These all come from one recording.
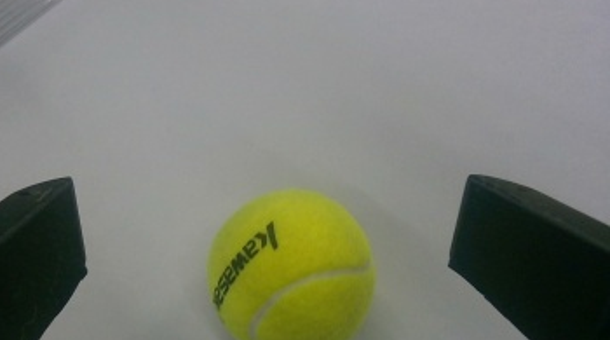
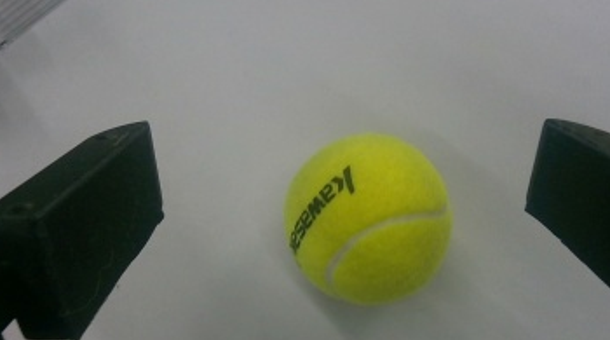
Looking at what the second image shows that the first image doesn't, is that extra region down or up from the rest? Down.
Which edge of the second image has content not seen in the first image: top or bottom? Bottom.
